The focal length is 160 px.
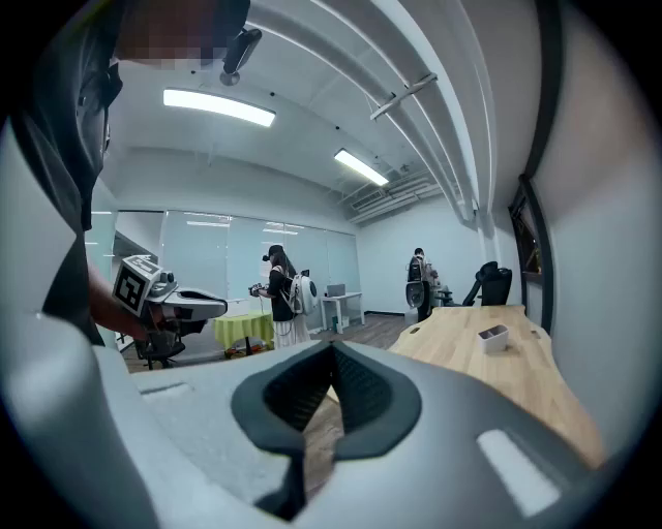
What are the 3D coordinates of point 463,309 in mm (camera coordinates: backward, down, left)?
(-1083, 399, -1138)

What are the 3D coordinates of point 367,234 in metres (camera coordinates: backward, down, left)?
(-4.411, -0.855, -1.026)

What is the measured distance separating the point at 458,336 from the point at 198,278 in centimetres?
320.0

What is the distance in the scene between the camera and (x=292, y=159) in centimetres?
267.6

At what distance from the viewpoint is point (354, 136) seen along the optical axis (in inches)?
83.70

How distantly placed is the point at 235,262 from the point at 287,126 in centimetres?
242.0

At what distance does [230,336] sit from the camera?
4.518 feet

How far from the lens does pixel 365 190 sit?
3752 mm

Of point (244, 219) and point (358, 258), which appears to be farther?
point (358, 258)

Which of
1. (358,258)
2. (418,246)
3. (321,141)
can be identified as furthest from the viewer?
(358,258)

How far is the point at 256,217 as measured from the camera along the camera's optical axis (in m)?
2.776

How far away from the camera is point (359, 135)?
2.104 meters

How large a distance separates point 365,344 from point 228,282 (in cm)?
258.4

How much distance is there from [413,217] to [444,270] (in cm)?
143.6

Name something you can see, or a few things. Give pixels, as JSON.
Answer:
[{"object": "small box", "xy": [493, 334]}]

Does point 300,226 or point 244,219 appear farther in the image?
point 300,226

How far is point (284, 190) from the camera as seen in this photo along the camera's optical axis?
10.509 ft

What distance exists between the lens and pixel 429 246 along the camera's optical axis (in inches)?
124.61
